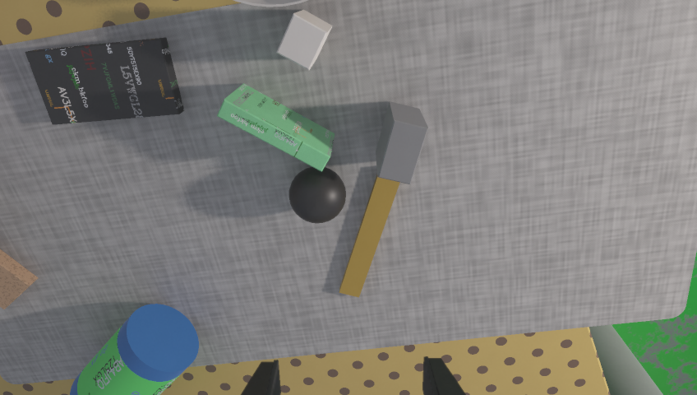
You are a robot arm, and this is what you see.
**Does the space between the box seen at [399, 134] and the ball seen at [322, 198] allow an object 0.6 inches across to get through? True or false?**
True.

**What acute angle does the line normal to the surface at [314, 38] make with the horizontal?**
90°.

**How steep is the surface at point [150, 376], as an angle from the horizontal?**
14°.

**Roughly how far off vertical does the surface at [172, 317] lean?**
0°.

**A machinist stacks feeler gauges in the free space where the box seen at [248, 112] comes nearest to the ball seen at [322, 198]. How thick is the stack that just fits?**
0.4 inches.

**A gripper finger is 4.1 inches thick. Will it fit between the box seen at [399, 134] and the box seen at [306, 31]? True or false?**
False.

